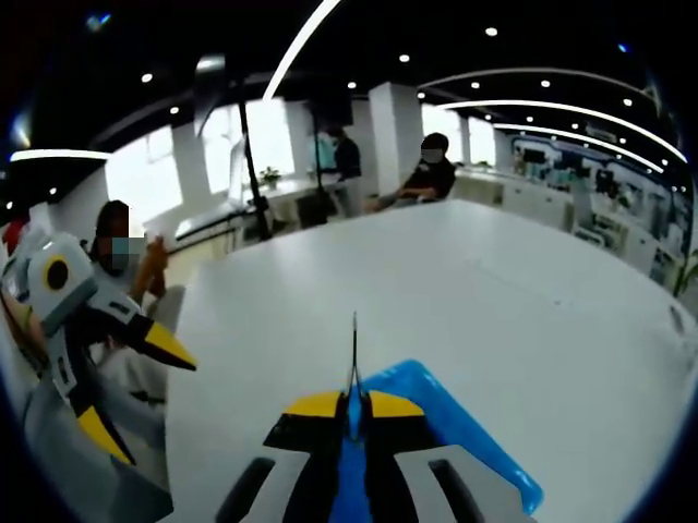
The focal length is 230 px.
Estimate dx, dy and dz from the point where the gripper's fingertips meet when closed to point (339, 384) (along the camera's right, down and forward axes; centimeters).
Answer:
(-1.7, 5.2, 10.6)

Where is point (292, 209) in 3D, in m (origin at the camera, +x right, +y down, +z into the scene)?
(-0.705, -0.822, 2.617)

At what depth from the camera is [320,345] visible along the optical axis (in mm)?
286

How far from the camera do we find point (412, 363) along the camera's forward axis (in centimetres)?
18.3

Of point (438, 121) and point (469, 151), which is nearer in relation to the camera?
point (438, 121)

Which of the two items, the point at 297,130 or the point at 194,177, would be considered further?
the point at 297,130

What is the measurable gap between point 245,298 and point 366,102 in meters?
4.595

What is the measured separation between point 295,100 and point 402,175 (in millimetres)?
2336

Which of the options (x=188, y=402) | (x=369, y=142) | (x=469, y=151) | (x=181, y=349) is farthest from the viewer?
(x=469, y=151)

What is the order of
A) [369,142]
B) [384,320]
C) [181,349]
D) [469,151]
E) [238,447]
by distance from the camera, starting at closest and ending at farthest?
[181,349], [238,447], [384,320], [369,142], [469,151]

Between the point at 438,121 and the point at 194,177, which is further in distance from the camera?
the point at 438,121

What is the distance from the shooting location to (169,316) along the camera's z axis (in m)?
0.701

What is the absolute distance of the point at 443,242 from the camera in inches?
21.74

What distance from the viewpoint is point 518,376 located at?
0.644 feet

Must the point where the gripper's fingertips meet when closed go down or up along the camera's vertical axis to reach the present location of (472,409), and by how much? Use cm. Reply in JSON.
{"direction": "down", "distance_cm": 6.8}

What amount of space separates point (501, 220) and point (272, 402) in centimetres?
87.8

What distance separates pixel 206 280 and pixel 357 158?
2068 mm

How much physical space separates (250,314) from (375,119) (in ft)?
13.067

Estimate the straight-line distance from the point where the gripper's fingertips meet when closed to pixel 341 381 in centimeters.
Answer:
12.1

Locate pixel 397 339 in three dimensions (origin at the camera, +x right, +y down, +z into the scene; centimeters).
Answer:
(5.8, 7.8, 28.3)

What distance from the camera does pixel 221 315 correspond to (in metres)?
0.361

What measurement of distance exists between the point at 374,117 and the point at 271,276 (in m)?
3.880

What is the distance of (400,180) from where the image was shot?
3394 millimetres

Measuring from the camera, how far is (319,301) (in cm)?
37.6

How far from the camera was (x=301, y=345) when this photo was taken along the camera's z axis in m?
0.289

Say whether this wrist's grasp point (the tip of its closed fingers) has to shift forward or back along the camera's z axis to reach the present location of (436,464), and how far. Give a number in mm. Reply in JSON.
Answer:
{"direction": "back", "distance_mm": 79}

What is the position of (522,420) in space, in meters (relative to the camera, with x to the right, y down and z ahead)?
(0.170, 0.141, 0.149)
